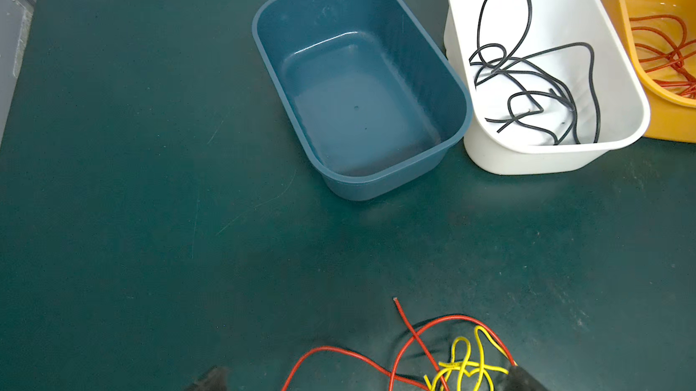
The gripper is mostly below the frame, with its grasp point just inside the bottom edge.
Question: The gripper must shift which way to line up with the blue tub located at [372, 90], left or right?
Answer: right

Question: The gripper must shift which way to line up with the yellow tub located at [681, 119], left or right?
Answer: right

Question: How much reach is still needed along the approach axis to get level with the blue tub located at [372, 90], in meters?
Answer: approx. 0.320 meters

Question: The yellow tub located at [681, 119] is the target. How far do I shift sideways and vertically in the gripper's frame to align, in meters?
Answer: right: 0.327 meters and up: 0.051 meters

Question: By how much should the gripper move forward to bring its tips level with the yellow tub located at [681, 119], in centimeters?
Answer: approx. 23.2 centimeters

